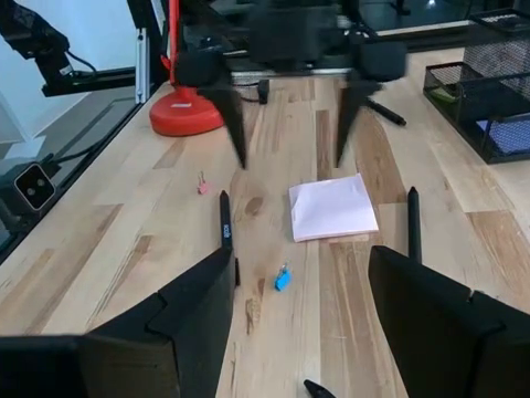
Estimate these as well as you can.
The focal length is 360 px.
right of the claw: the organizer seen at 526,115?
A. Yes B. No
A
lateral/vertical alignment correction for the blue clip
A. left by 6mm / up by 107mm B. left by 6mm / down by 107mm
B
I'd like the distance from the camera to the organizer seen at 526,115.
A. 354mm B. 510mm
A
